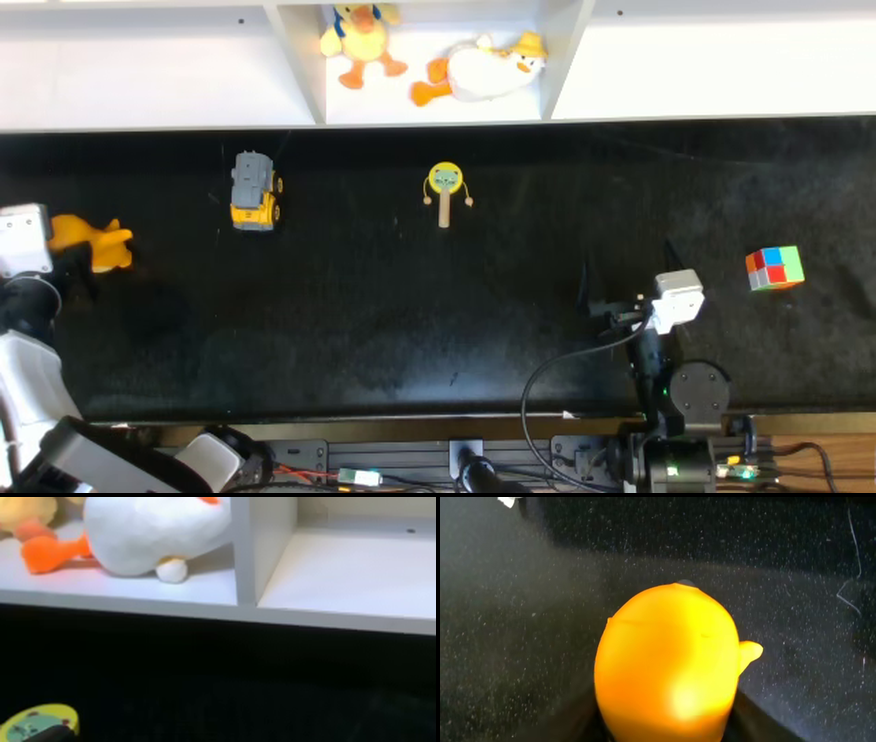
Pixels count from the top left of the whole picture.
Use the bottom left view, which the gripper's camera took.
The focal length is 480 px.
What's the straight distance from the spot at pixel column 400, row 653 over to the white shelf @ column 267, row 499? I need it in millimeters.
185

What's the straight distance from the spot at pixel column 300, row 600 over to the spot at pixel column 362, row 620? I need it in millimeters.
46

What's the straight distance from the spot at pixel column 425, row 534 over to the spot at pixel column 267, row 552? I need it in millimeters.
172

